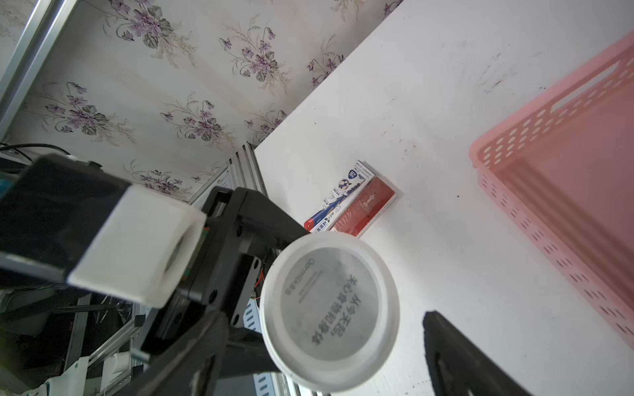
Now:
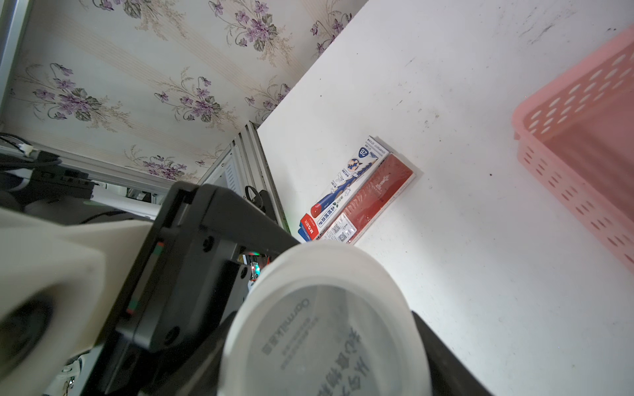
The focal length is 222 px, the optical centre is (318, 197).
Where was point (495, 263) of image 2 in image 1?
[463, 271]
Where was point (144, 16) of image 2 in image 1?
[160, 47]
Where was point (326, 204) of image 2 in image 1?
[318, 219]
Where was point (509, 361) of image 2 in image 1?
hidden
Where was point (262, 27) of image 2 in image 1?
[264, 61]
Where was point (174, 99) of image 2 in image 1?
[178, 119]
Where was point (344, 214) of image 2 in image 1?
[334, 228]
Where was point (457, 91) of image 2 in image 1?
[431, 127]
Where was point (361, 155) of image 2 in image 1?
[350, 177]
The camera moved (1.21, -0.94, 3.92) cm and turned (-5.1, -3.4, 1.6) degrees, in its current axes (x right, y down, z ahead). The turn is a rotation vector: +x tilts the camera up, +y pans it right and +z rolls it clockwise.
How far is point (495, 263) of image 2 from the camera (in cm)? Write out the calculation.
Same point in image 1: (463, 271)
Lens distortion: small
Corrected for the turn = (463, 271) rotated by (5.1, 3.4, -1.6) degrees = (480, 248)
Shift in x = 480 - 495 = -15 px
Pixels from centre = 480 - 318 = 162 px
Depth = (focal length · move right - pixels from centre · move ahead) / shift = (222 · 1.21 - 162 · 3.92) / (-15) = (268.62 - 635.04) / (-15) = -366.42 / (-15) = 24.4 cm
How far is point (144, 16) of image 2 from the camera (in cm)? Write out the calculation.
Same point in image 1: (160, 47)
Lens distortion: small, but non-square pixels can throw off triangulation
Depth ≈ 37.9 cm
